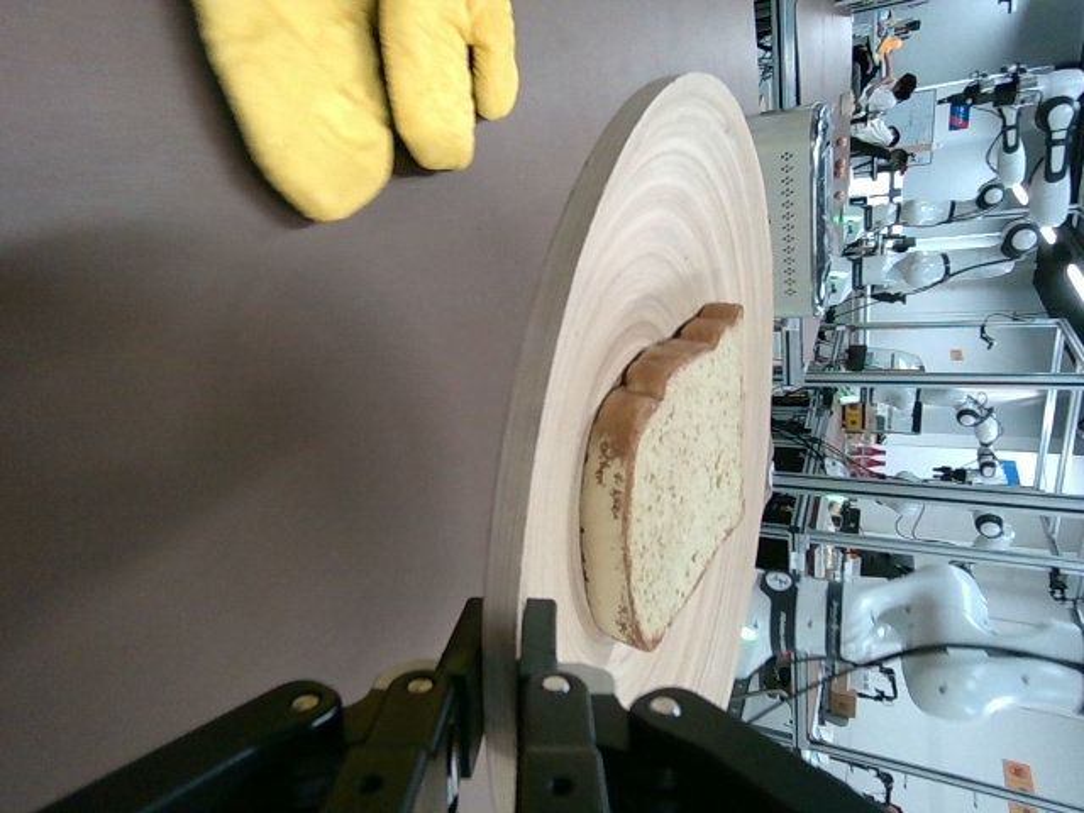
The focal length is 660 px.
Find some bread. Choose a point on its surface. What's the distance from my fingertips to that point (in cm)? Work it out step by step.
Where the fingertips would meet: at (506, 661), depth ≈ 16.4 cm
Bread: at (664, 483), depth ≈ 24.0 cm
Ahead = object depth - fingertip depth = 24.0 - 16.4 = 7.6 cm
Right of the fingertips ≈ 5.3 cm
Down from the fingertips ≈ -3.7 cm
Straight-line distance = √(ahead² + right² + down²) = √(7.6² + 5.3² + (-3.7)²) = 10.0 cm
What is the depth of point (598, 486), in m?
0.218
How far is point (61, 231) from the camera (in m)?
0.226
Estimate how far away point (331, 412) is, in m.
0.340
